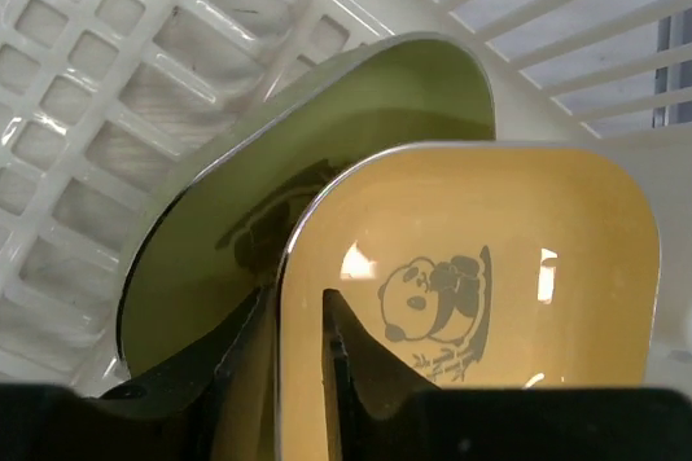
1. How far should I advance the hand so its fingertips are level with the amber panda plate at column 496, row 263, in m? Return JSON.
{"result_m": 0.032}
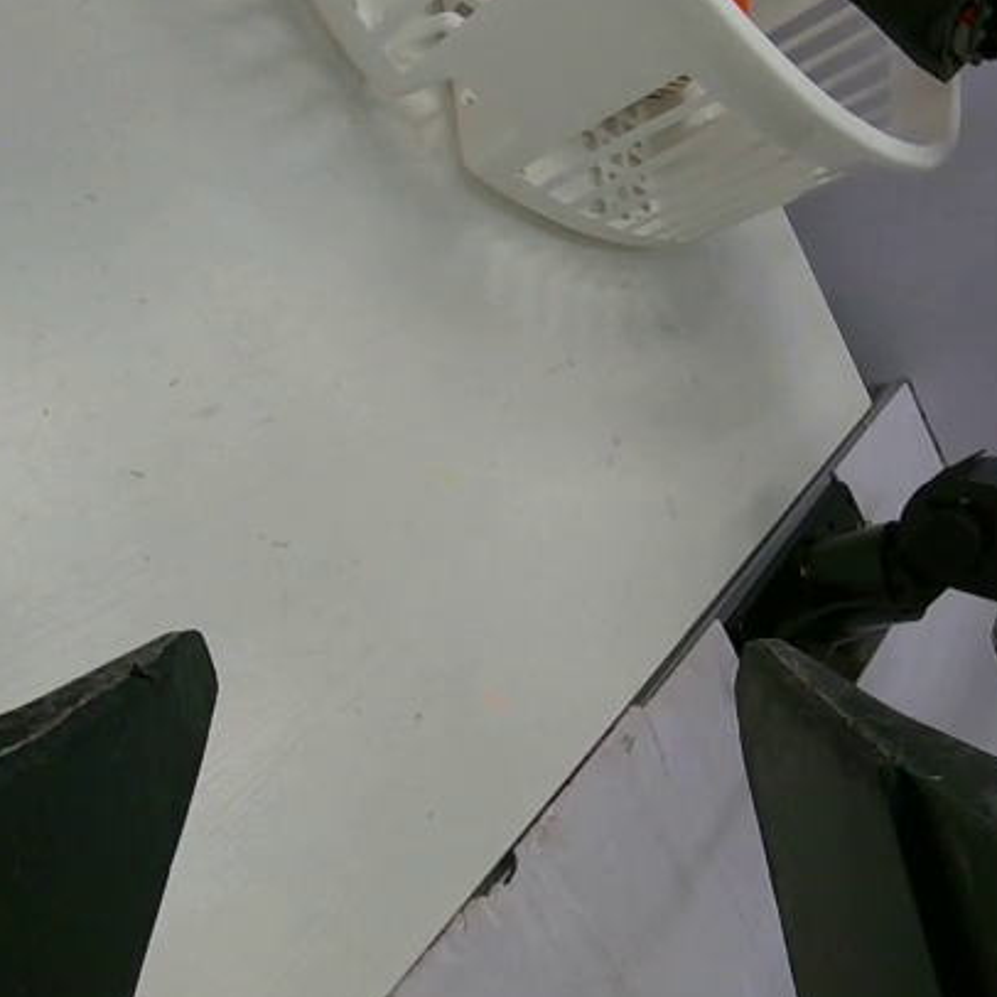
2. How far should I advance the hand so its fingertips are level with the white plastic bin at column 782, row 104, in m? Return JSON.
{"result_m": 0.302}
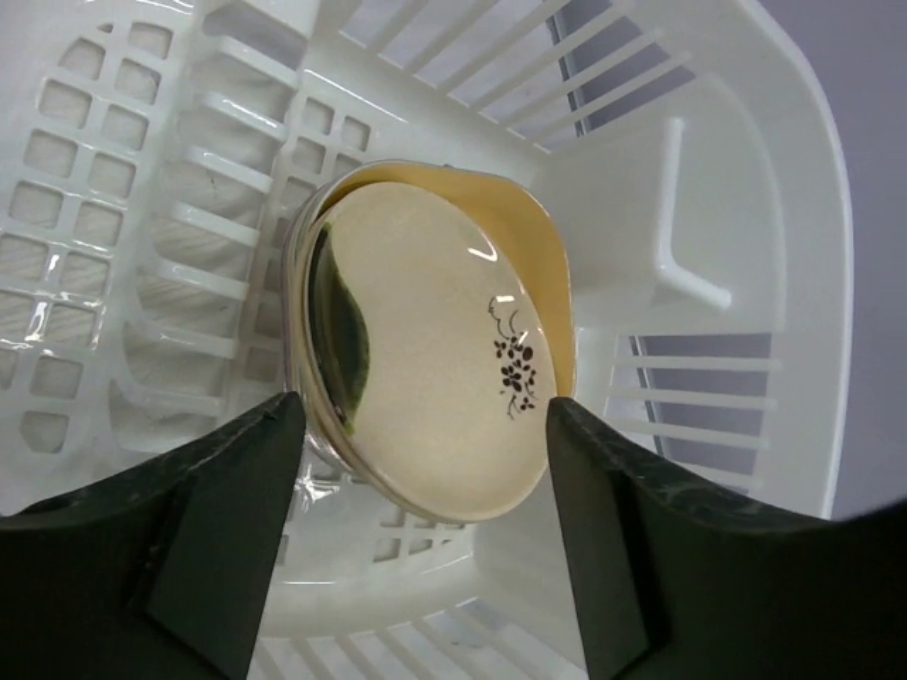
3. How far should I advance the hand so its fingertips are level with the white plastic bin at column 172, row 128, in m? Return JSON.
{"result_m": 0.149}
